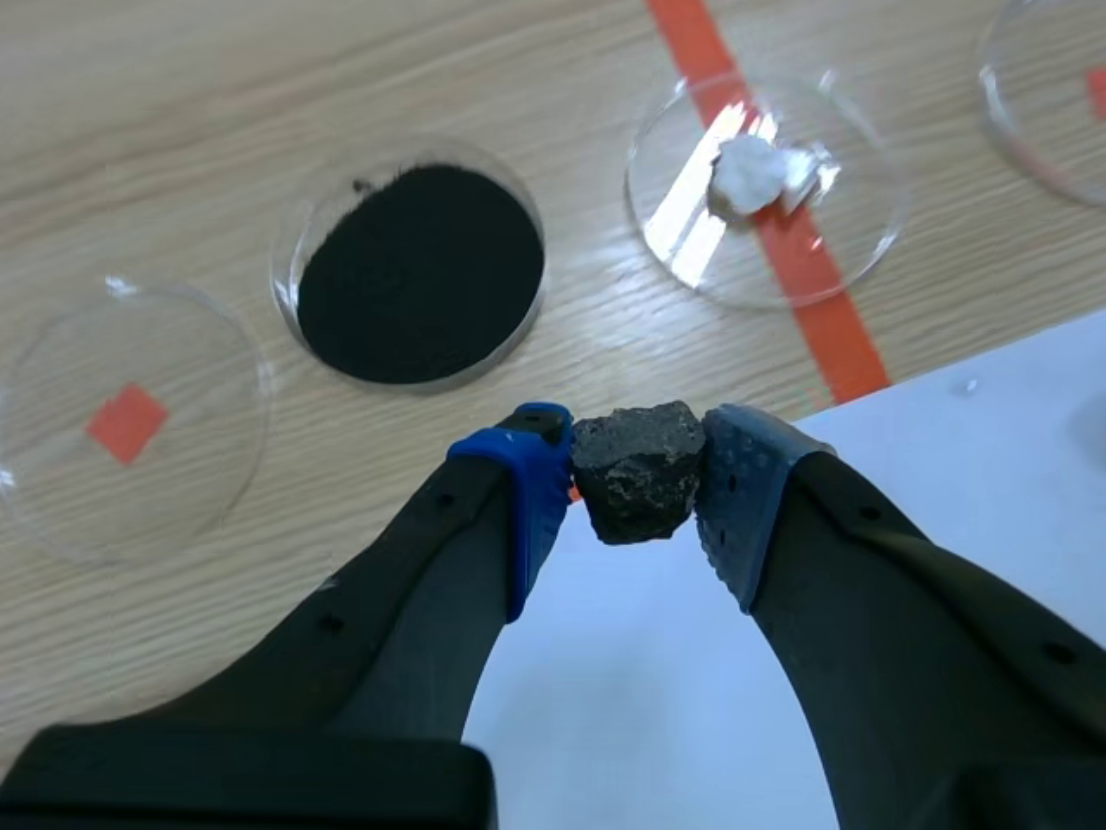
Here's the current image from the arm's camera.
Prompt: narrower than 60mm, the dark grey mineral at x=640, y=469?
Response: Yes

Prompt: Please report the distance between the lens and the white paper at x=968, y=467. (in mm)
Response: About 210mm

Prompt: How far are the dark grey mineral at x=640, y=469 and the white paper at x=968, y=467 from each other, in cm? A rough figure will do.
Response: About 14cm

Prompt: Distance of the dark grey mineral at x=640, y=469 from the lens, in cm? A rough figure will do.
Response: About 13cm

